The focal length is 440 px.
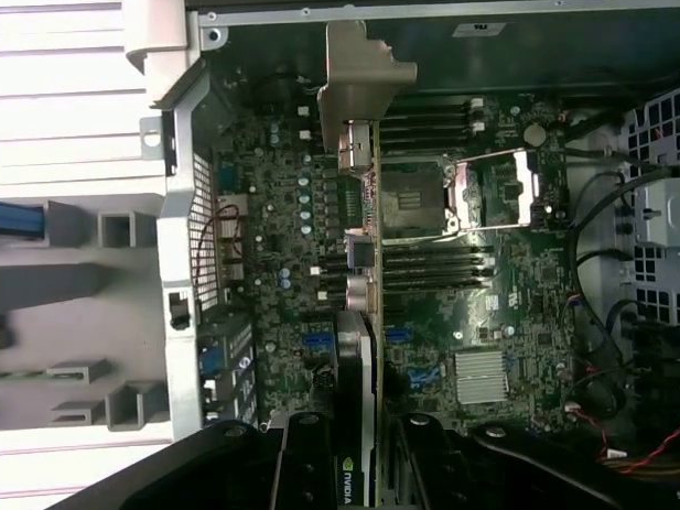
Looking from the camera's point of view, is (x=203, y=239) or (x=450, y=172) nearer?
(x=203, y=239)

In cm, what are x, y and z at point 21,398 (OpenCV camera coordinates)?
(-28.7, 12.9, 38.3)

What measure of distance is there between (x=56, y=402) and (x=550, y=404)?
445 mm

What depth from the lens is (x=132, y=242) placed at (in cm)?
35.1

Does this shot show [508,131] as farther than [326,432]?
Yes

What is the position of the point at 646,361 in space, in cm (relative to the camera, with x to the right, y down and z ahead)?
(23.6, 8.3, 33.3)

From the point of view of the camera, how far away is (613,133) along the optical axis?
0.406m

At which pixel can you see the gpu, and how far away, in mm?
(357,372), 134 mm

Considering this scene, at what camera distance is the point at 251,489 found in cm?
9.7

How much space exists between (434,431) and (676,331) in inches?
12.01

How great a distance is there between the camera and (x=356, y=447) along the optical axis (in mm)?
133

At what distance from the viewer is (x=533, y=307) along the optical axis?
38.1cm

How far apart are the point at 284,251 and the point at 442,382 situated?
0.593 ft

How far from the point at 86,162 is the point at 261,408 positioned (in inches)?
10.78

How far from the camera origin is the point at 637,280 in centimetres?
39.4

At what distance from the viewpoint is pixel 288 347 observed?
37.9cm

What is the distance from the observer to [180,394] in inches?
8.93
